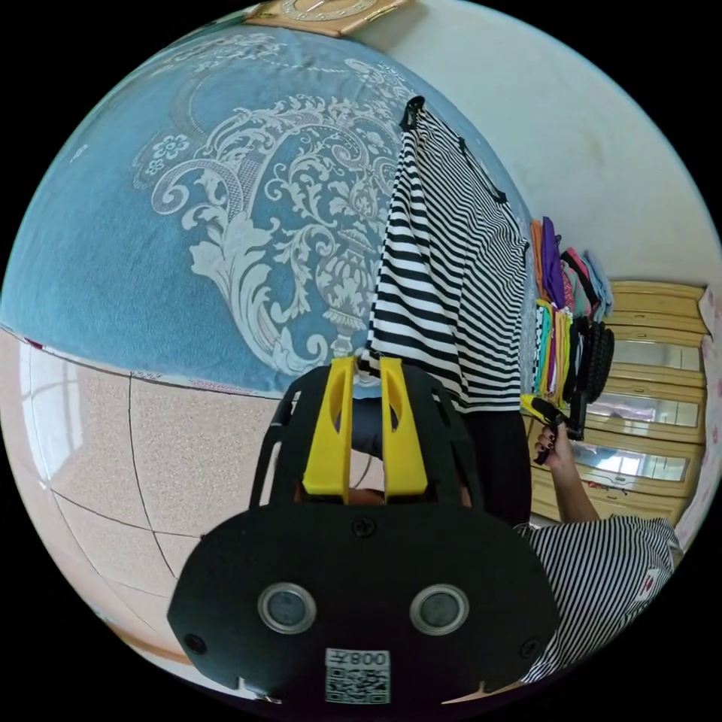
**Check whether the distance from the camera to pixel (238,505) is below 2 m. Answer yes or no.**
Yes.

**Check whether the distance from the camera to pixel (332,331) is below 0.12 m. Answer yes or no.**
No.

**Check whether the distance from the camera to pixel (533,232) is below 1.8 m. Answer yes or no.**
Yes.

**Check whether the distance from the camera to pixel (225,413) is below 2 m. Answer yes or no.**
Yes.

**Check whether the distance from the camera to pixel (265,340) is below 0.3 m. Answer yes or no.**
Yes.

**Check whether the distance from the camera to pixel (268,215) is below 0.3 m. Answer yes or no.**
Yes.

